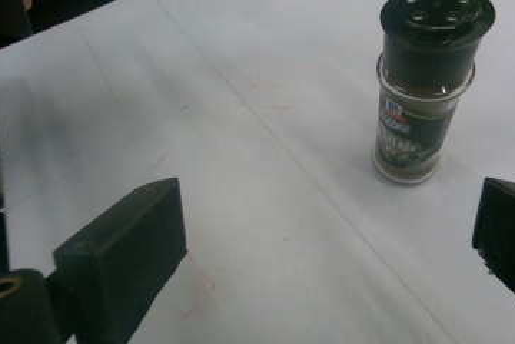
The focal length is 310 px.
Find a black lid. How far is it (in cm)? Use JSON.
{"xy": [435, 29], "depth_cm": 11.1}
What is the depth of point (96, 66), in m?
0.32
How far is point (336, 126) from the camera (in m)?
0.23
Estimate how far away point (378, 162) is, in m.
0.19
